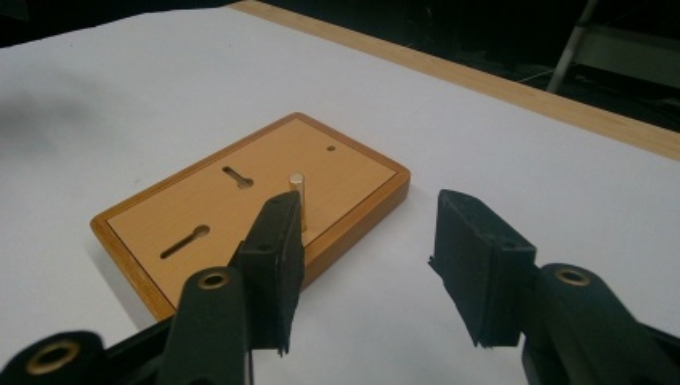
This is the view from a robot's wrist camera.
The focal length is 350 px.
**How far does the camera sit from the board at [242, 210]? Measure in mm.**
214

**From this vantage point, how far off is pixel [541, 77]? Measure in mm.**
1834

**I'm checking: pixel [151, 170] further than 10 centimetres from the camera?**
Yes.

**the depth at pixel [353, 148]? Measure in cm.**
25.9

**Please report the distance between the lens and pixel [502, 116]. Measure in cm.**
33.1

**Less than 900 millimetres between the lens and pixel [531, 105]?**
Yes.

